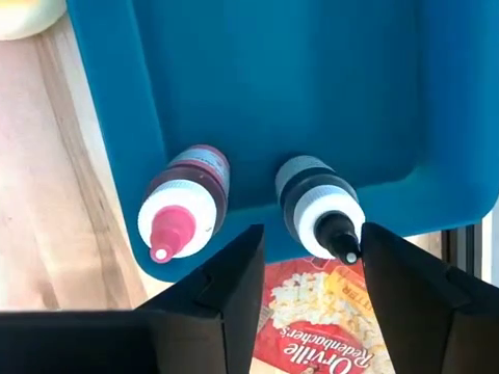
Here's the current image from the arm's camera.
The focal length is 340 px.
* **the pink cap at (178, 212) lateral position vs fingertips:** Left 5.1 centimetres
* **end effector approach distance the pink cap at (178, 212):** 1.9 centimetres
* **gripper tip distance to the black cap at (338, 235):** 2.0 centimetres
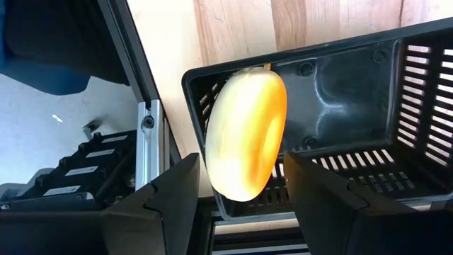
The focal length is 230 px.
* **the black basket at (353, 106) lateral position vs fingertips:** Right 9.3 centimetres
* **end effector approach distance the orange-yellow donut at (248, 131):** 2.2 centimetres
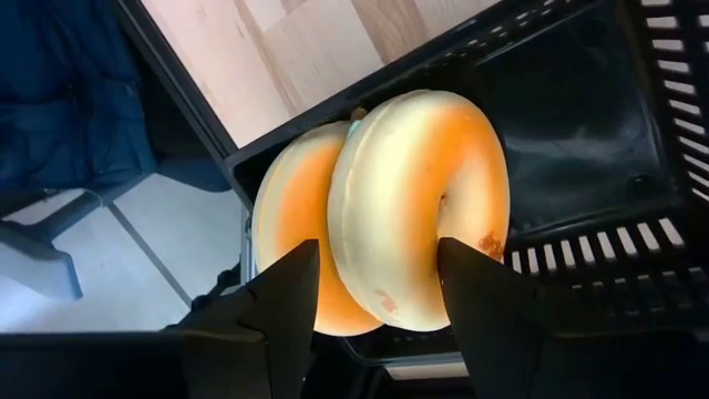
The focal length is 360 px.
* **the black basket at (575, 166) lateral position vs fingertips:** Right 8.3 centimetres
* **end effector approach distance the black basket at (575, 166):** 4.9 centimetres
